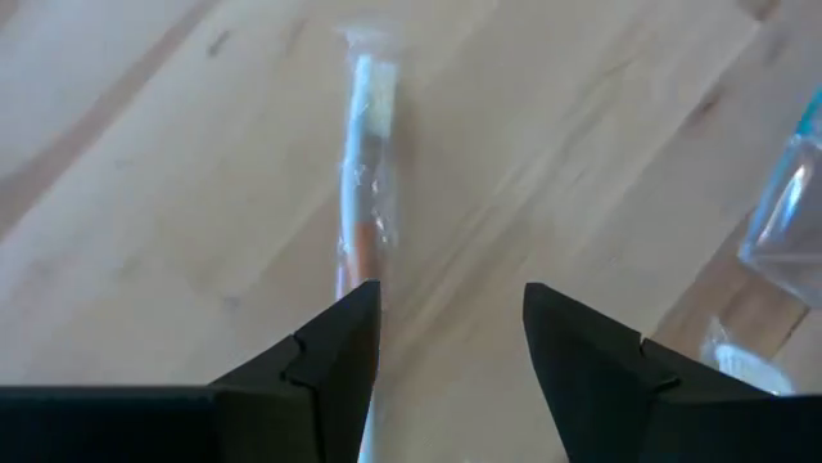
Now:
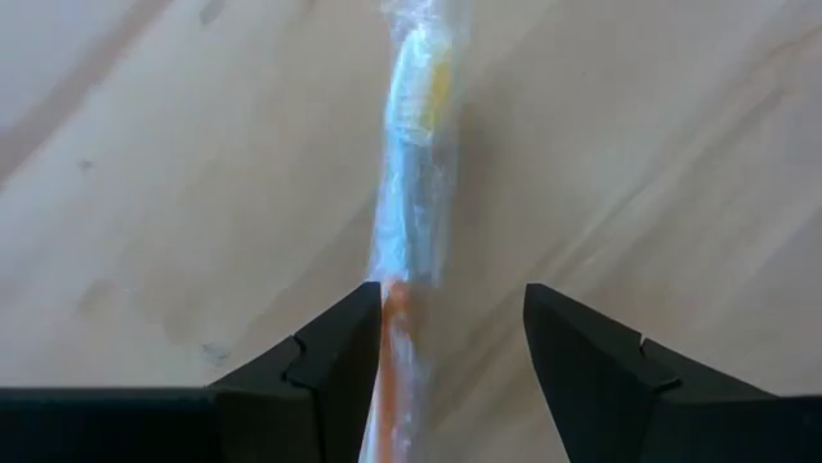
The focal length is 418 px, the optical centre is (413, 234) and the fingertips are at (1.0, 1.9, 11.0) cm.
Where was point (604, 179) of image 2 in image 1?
[504, 158]
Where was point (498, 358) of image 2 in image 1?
[437, 289]
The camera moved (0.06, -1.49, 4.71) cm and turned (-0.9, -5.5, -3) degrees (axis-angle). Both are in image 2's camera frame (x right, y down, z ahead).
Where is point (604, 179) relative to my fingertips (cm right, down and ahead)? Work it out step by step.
In image 1: (504, 158)
Lens distortion: small
Without the rotation = (504, 158) rotated by (0.9, 5.5, 3) degrees = (552, 155)
Shift in x = 552 − 604 = -52 px
Pixels from centre = 552 − 413 = 139 px
Depth = (focal length × move right − pixels from centre × move ahead) ÷ shift = (418 × 0.06 − 139 × 4.71) ÷ (-52) = (25.08 − 654.69) ÷ (-52) = -629.61 ÷ (-52) = 12.1 cm
Right of the camera = (x − centre x) × depth ÷ focal length = (604 − 413) × 12.1 ÷ 418 = 5.5 cm
Down from the camera = (y − centre y) × depth ÷ focal length = (179 − 234) × 12.1 ÷ 418 = -1.6 cm
From the fingertips = (right, down, depth) − fingertips = (5.5, -1.6, 12.1) − (1.0, 1.9, 11.0) = (4.5, -3.5, 1.1) cm
Is that point where the fingertips would close? no
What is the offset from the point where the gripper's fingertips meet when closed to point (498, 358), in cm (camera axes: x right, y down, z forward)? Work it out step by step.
In image 1: (437, 289)
Lens distortion: small
Without the rotation = (437, 289) rotated by (0.9, 5.5, 3) degrees = (475, 285)
Shift in y = 285 − 358 = -73 px
Pixels from centre = 285 − 234 = 51 px
Depth = (focal length × move down − pixels from centre × move ahead) ÷ shift = (418 × (-1.49) − 51 × 4.71) ÷ (-73) = (-622.82 − 240.21) ÷ (-73) = -863.03 ÷ (-73) = 11.8 cm
Right of the camera = (x − centre x) × depth ÷ focal length = (498 − 413) × 11.8 ÷ 418 = 2.4 cm
Down from the camera = (y − centre y) × depth ÷ focal length = (358 − 234) × 11.8 ÷ 418 = 3.5 cm
From the fingertips = (right, down, depth) − fingertips = (2.4, 3.5, 11.8) − (1.0, 1.9, 11.0) = (1.4, 1.6, 0.8) cm
Is that point where the fingertips would close? maybe
